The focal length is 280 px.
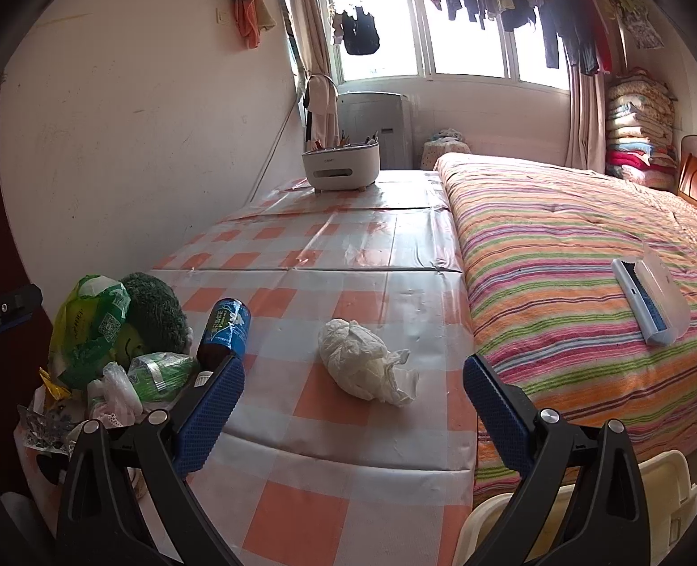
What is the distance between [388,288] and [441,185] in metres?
0.497

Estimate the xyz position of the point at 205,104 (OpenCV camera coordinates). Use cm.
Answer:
(-50.6, -62.7, 72.1)

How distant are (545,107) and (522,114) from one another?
0.269 metres

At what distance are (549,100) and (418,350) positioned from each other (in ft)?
9.229

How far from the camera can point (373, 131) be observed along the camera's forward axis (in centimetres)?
178.9

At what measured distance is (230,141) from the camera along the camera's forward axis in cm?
89.2

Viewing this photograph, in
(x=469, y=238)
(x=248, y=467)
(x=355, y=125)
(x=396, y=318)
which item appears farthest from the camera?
(x=355, y=125)

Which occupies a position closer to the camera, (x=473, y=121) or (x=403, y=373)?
(x=403, y=373)

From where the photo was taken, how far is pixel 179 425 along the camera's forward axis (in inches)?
2.42

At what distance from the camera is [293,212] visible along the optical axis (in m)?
0.609

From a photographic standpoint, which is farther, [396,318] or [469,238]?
[469,238]

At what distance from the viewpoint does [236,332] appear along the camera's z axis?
230mm

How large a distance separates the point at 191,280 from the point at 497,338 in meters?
0.440

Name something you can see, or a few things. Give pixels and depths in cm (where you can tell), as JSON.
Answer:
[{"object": "table", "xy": [333, 504], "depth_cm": 12.5}, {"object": "white organiser box", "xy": [340, 167], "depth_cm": 66.3}, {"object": "blue can", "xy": [226, 330], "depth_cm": 22.1}, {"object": "striped bed", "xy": [575, 259], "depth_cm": 29.5}, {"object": "brush", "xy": [646, 299]}, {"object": "green plush toy", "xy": [154, 312], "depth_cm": 21.1}]

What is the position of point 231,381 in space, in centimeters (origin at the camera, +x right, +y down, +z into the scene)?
(-4.6, 3.8, 9.5)

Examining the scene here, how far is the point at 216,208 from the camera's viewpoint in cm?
88.2

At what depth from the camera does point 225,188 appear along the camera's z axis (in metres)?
0.910

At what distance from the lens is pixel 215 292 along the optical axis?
35.8 centimetres
